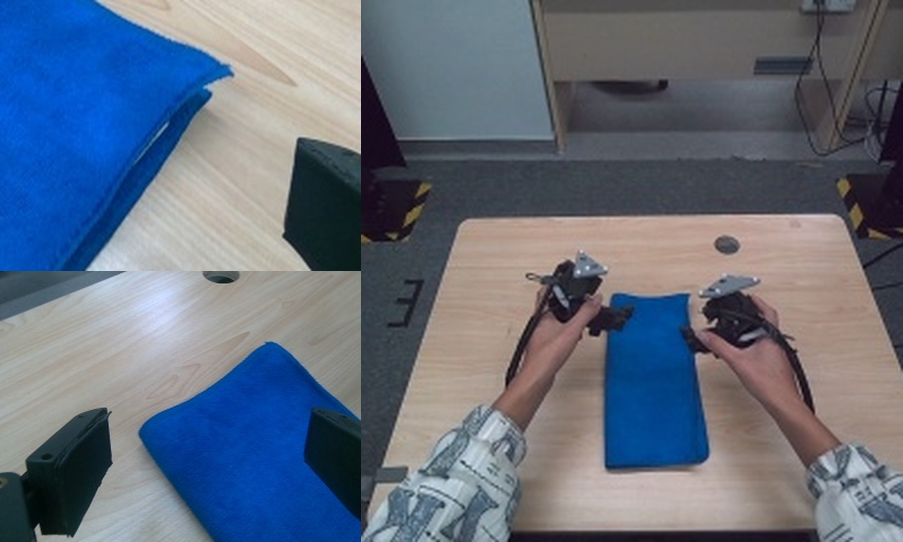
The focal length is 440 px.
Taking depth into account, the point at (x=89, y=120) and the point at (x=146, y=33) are two inches apart.
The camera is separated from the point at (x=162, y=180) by seven inches.
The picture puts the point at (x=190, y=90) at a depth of seven inches.
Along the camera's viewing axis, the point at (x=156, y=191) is seven inches out.
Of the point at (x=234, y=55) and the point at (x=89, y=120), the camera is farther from the point at (x=234, y=55).
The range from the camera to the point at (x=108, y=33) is eight inches.
